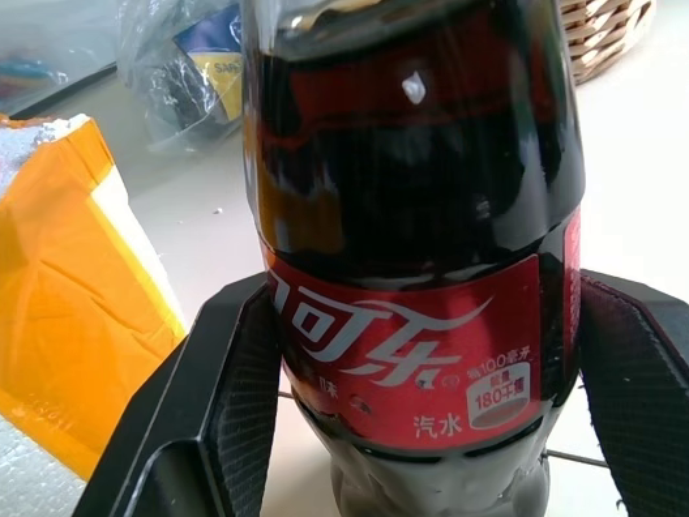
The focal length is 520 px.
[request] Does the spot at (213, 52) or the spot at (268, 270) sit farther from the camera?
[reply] the spot at (213, 52)
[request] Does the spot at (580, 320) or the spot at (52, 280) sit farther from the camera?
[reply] the spot at (52, 280)
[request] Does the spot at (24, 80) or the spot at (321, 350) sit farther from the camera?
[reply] the spot at (24, 80)
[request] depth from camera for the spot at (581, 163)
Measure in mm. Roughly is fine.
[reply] ~71 millimeters
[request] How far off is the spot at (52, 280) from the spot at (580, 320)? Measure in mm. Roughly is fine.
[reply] ~110 millimeters
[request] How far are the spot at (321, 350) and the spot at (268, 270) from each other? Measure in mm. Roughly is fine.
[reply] ~15 millimeters
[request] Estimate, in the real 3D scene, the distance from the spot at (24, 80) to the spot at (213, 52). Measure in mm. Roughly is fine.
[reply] ~239 millimeters
